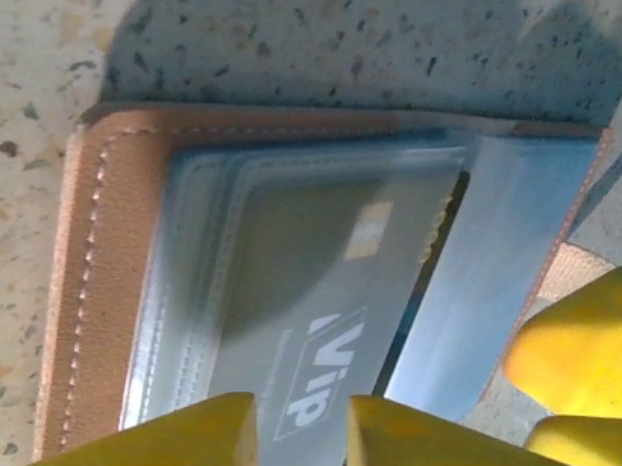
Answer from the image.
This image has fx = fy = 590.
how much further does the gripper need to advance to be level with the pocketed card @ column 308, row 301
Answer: approximately 1.6 cm
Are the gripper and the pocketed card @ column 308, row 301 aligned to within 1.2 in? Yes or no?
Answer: yes
